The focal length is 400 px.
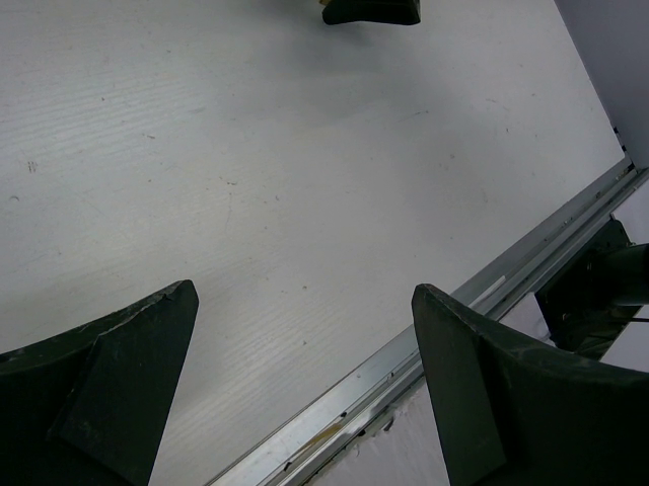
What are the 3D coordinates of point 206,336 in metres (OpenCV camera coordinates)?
(-0.067, 0.055, 0.242)

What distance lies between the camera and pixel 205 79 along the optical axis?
0.895 feet

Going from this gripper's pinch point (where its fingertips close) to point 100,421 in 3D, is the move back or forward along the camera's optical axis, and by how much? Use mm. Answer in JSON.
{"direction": "back", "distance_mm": 62}

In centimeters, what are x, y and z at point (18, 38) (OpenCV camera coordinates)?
(-16.9, -11.8, 22.3)

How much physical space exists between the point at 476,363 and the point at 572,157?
1.625 ft

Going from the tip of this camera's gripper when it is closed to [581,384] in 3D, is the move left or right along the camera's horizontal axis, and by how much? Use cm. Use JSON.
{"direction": "right", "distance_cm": 4.2}

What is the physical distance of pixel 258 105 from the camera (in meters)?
0.288

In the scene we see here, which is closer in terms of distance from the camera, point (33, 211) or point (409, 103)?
point (33, 211)

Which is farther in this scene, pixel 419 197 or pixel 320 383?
pixel 419 197

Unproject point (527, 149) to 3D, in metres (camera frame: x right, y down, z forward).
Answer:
(0.234, -0.108, 0.439)

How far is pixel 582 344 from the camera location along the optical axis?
42.4cm

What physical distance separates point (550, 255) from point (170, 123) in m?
0.400

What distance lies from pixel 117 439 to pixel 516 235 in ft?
1.313

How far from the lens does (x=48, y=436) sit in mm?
71

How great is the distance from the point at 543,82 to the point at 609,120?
188 mm

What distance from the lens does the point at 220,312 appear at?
248mm

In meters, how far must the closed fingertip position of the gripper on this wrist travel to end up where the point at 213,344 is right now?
0.118

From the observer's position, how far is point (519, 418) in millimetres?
71

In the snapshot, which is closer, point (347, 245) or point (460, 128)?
point (347, 245)

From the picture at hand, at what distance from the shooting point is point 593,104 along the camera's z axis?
1.740 ft

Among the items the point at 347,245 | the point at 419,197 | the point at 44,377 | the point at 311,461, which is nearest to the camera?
the point at 44,377

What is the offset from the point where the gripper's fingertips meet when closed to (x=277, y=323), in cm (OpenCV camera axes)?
(-2.1, 3.4, 11.5)

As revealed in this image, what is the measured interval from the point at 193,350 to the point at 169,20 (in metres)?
0.220

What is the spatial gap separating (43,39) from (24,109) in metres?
0.046

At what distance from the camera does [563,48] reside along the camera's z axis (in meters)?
0.521

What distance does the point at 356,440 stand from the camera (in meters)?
0.276

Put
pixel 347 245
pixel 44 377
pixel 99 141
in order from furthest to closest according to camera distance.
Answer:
pixel 347 245 → pixel 99 141 → pixel 44 377
